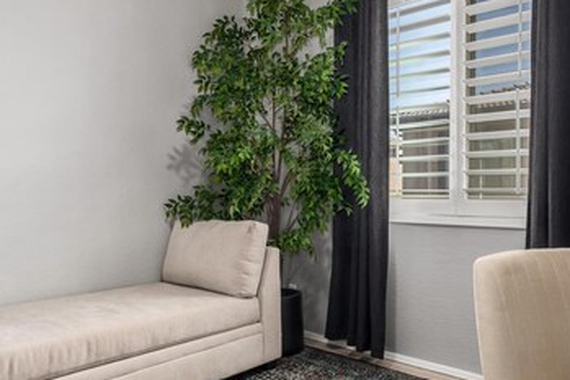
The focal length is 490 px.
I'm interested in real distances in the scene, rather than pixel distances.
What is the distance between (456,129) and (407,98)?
14.8 inches

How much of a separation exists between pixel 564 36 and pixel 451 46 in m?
0.65

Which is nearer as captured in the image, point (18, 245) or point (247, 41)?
point (18, 245)

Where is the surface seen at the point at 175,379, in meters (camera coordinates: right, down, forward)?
(-0.51, 0.89, 2.32)

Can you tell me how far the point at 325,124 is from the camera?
2951 mm

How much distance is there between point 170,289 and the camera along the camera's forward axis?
2.85 metres

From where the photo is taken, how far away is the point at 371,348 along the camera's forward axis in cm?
294

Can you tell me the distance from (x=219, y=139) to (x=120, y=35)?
0.87 meters

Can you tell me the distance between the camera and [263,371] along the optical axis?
282cm

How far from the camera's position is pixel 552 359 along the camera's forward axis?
52.8 inches

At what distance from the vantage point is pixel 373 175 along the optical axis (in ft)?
9.65

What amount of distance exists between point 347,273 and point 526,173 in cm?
123

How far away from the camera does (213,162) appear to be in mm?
2976

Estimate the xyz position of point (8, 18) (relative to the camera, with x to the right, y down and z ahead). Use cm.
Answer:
(-140, -87, 257)

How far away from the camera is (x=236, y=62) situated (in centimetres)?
308

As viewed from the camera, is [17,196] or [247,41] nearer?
[17,196]

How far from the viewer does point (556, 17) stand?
7.30ft

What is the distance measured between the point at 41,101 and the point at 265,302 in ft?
5.34

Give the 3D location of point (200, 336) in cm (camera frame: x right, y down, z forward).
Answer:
(-42, 73, 244)

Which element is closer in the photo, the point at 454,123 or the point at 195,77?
the point at 454,123

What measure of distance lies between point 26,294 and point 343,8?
7.93 feet
